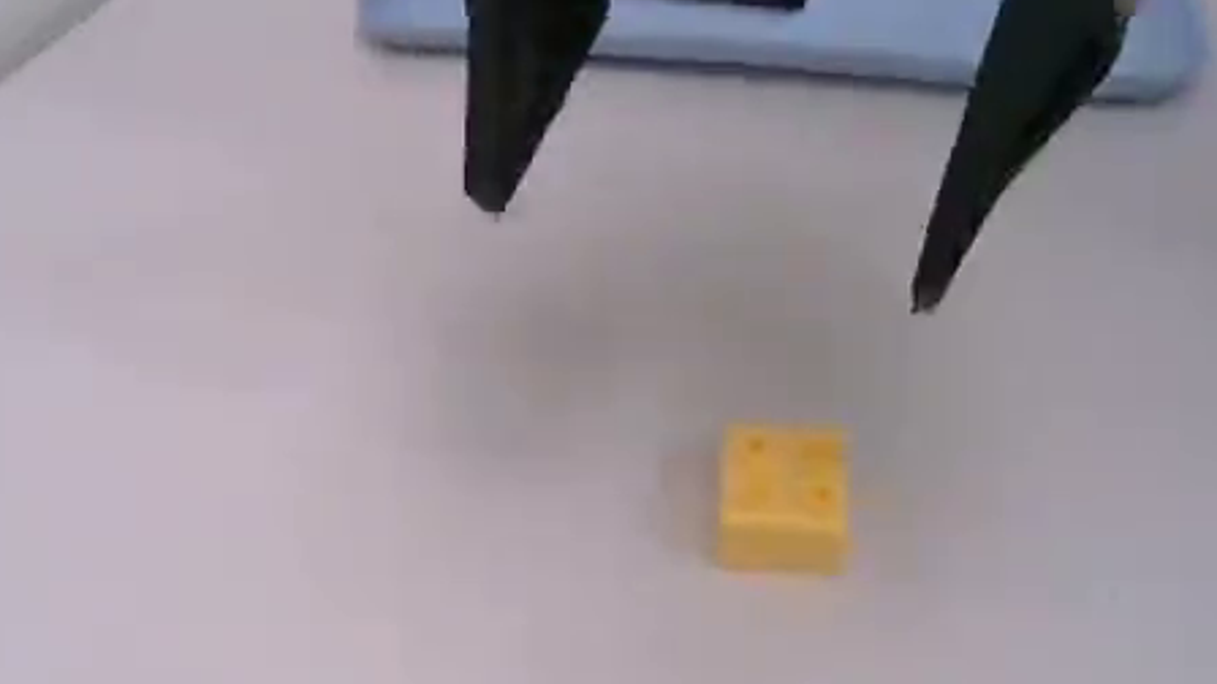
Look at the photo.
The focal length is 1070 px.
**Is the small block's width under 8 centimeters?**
yes

